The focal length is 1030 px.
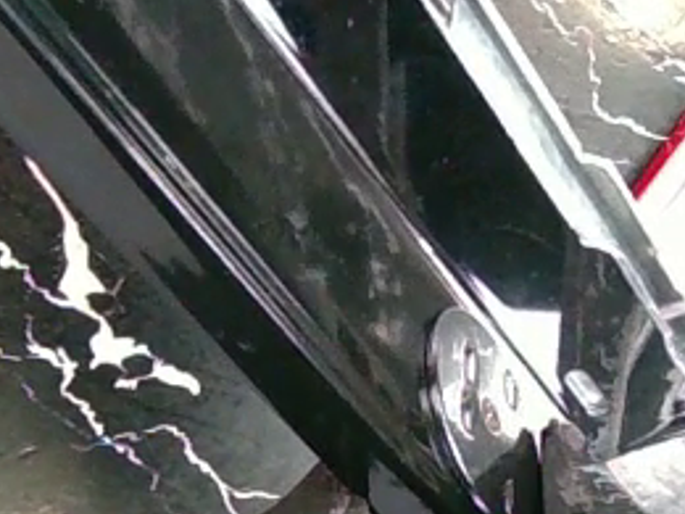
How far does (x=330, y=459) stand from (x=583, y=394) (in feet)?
0.12

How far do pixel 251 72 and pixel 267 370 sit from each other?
0.094 ft

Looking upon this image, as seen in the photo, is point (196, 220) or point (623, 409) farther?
point (623, 409)

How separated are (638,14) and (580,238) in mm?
169

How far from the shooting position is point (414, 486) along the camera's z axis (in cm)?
11.2

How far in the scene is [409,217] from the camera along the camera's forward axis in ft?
0.35

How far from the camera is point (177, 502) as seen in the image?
24.5 centimetres

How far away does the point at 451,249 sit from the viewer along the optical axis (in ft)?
0.37

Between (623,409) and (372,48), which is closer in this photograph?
(372,48)

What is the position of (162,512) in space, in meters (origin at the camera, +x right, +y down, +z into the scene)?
(-0.042, 0.060, 0.245)

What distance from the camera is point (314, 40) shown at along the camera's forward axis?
0.10m

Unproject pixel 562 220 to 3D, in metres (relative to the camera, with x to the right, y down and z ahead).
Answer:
(0.026, -0.004, 0.118)

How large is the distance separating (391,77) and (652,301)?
5.0 centimetres

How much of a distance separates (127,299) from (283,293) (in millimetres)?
152

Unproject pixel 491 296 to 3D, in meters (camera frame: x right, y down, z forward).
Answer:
(0.017, 0.005, 0.118)

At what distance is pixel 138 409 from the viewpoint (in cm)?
24.4

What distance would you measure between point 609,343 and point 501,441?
0.066 ft

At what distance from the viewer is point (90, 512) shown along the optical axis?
0.24 meters

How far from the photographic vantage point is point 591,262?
122 millimetres

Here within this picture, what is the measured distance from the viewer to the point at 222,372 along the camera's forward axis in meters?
0.25
